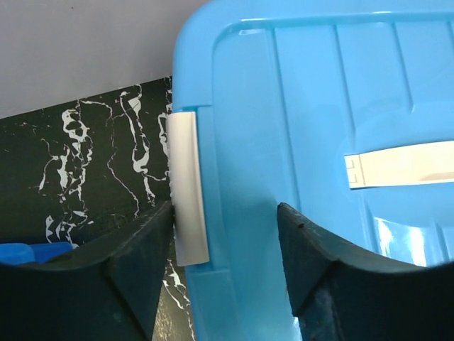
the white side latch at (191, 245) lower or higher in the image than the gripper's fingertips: Lower
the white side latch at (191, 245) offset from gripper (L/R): Left by 0.016 meters
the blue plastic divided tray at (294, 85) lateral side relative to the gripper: Right
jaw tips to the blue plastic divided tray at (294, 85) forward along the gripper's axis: 0.066 meters
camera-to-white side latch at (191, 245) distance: 0.139 meters
